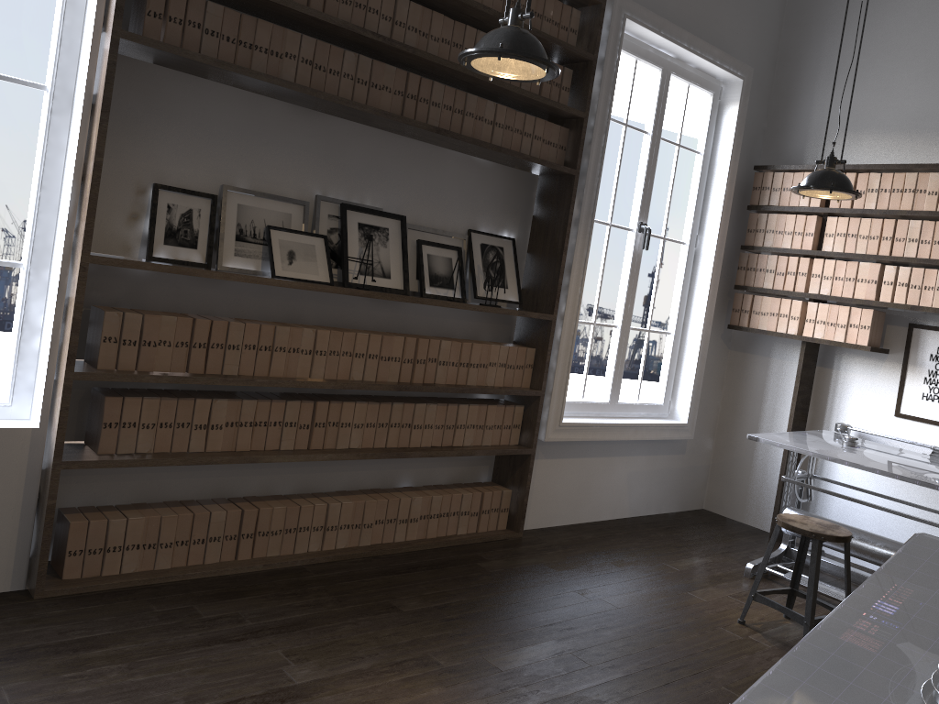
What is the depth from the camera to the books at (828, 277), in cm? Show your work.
Edges: (830, 259), (824, 295)
Real size across the view ≈ 22.9 cm
Size in the image = √((830 - 824)² + (295 - 259)²) = 36 px
Focal length ≈ 810 px
Depth = focal length × real size / size in the image = 810 × 22.9 / 36 = 515.2 cm
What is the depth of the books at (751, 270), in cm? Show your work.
Edges: (753, 253), (749, 286)
Real size across the view ≈ 23.0 cm
Size in the image = √((753 - 749)² + (286 - 253)²) = 33 px
Depth = focal length × real size / size in the image = 810 × 23.0 / 33 = 564.5 cm
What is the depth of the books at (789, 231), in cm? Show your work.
Edges: (791, 214), (786, 248)
Real size across the view ≈ 22.6 cm
Size in the image = √((791 - 786)² + (248 - 214)²) = 34 px
Depth = focal length × real size / size in the image = 810 × 22.6 / 34 = 538.4 cm
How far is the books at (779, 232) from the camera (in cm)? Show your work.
Edges: (783, 213), (775, 247)
Real size across the view ≈ 23.0 cm
Size in the image = √((783 - 775)² + (247 - 213)²) = 35 px
Depth = focal length × real size / size in the image = 810 × 23.0 / 35 = 532.3 cm
